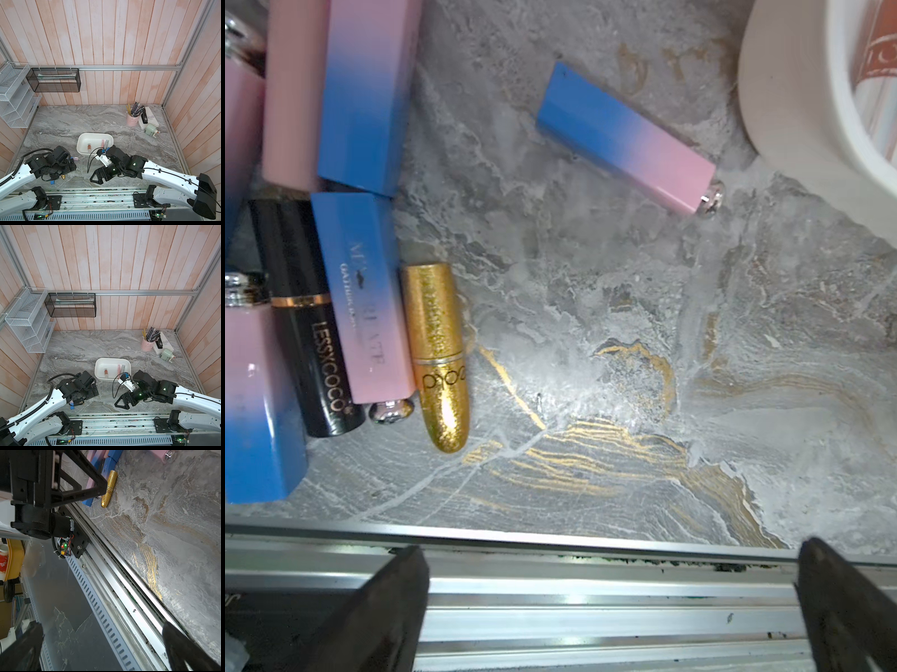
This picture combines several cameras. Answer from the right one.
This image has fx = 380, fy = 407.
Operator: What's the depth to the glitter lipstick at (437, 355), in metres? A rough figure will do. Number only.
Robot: 0.14
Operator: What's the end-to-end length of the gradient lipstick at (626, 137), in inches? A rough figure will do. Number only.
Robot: 3
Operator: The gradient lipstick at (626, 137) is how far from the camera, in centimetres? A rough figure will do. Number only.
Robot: 14
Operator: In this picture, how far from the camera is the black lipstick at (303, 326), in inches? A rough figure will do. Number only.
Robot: 5
